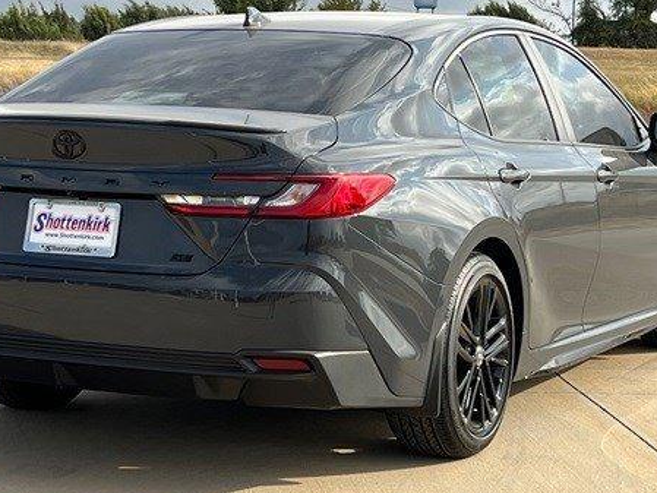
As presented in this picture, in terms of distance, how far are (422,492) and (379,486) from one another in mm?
147

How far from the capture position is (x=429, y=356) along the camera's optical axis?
4.98m

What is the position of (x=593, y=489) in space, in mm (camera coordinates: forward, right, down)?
(5038, 865, 793)

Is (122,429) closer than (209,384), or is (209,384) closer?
(209,384)

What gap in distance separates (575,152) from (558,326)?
732mm

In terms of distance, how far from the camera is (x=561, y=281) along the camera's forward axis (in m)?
6.06

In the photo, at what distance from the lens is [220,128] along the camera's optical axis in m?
4.63

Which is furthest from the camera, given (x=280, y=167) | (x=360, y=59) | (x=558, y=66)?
(x=558, y=66)

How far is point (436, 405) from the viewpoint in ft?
16.6

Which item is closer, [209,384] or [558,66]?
[209,384]

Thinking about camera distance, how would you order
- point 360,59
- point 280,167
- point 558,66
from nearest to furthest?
point 280,167
point 360,59
point 558,66

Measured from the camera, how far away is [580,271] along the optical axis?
20.4ft

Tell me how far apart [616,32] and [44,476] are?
58.7 m

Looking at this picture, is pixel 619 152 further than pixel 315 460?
Yes

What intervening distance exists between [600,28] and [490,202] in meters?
57.5

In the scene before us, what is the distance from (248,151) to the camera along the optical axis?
4572 millimetres

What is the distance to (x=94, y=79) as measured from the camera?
542 cm

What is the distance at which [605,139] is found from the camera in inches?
267

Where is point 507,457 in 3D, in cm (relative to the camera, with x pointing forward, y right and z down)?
(545, 63, 75)

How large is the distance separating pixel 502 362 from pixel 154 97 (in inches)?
62.5

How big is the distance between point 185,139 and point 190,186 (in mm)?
162

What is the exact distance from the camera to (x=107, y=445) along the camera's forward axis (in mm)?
5433

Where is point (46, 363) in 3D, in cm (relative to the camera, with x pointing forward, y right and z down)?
(475, -88, 36)
